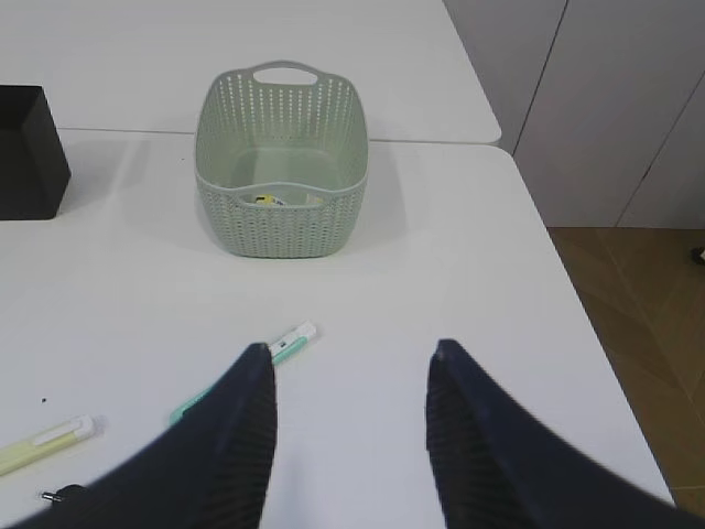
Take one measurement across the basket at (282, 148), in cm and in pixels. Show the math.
Physical span ≈ 15.7 cm
Opposite edges: (195, 159), (367, 159)
Span in pixels = 367 - 195 = 172 px
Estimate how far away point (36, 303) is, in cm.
44.9
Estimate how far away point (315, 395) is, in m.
0.408
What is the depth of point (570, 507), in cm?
6.2
